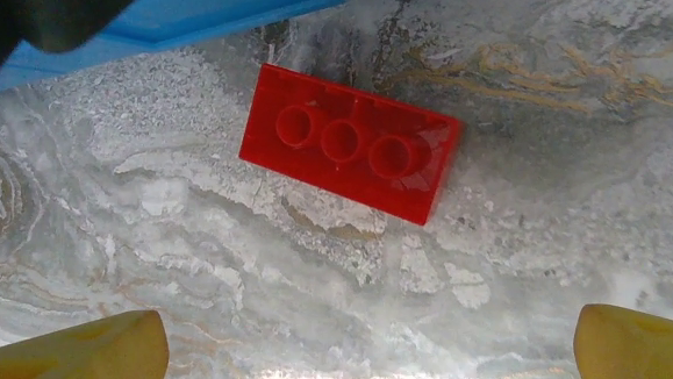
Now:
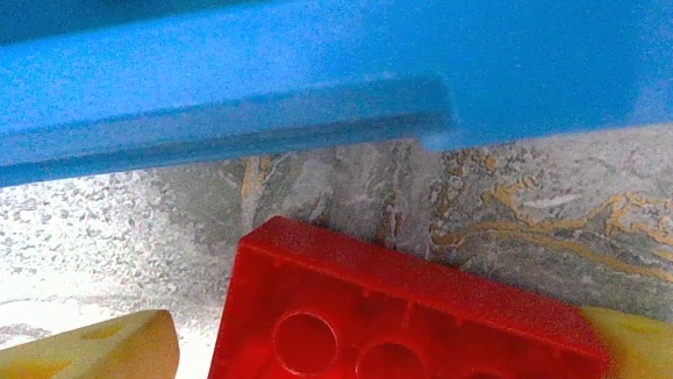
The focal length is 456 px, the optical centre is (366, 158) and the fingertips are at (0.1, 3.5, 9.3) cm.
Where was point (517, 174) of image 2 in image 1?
[423, 39]
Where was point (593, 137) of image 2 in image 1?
[465, 10]
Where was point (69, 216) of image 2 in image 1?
[167, 96]
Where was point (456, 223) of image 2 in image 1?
[388, 74]
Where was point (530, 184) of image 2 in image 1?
[431, 44]
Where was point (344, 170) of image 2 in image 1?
[322, 49]
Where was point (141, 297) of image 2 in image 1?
[206, 143]
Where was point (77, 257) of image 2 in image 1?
[171, 122]
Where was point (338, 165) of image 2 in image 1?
[319, 46]
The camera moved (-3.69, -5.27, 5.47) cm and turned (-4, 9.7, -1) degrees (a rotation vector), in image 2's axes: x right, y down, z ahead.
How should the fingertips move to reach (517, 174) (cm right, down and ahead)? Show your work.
Same point in image 1: (423, 39)
Lens distortion: small
With the camera's turn undone = (423, 39) rotated by (4, -9.7, 1) degrees = (348, 6)
Parallax in x = 348 - 517 = -169 px
Pixels from centre = 348 - 366 = -18 px
Depth = (focal length × move right - pixels from centre × move ahead) / parallax = (456 × (-3.69) - (-18) × 5.47) / (-169) = (-1682.64 - (-98.46)) / (-169) = -1584.18 / (-169) = 9.4 cm
Right of the camera = (x - centre x) × depth / focal length = (517 - 366) × 9.4 / 456 = 3.1 cm
Down from the camera = (y - centre y) × depth / focal length = (174 - 158) × 9.4 / 456 = 0.3 cm
From the fingertips = (right, down, depth) - fingertips = (3.1, 0.3, 9.4) - (0.1, 3.5, 9.3) = (3.0, -3.2, 0.1) cm
Would the fingertips close on that exact spot? no
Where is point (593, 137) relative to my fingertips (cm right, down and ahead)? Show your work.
Same point in image 1: (465, 10)
Lens distortion: small
With the camera's turn undone = (465, 10) rotated by (4, -9.7, 1) degrees = (391, -21)
Parallax in x = 391 - 593 = -202 px
Pixels from centre = 391 - 366 = 25 px
Depth = (focal length × move right - pixels from centre × move ahead) / parallax = (456 × (-3.69) - 25 × 5.47) / (-202) = (-1682.64 - 136.75) / (-202) = -1819.39 / (-202) = 9.0 cm
Right of the camera = (x - centre x) × depth / focal length = (593 - 366) × 9.0 / 456 = 4.5 cm
Down from the camera = (y - centre y) × depth / focal length = (137 - 158) × 9.0 / 456 = -0.4 cm
From the fingertips = (right, down, depth) - fingertips = (4.5, -0.4, 9.0) - (0.1, 3.5, 9.3) = (4.4, -3.9, -0.3) cm
Would the fingertips close on that exact spot? no
